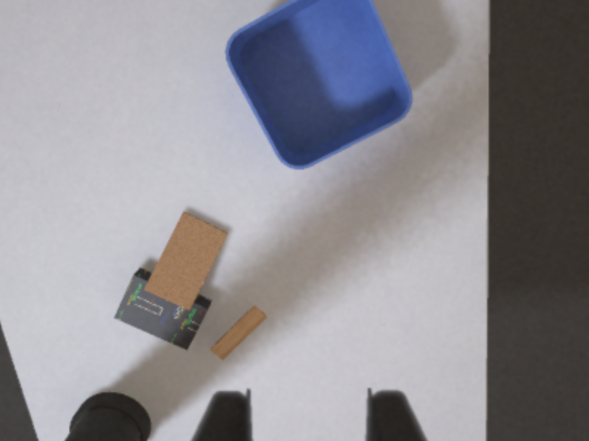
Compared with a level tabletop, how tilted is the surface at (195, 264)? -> 15 deg
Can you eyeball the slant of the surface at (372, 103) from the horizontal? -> 0 deg
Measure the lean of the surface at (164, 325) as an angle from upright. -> 90 deg
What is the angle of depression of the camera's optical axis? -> 73 deg
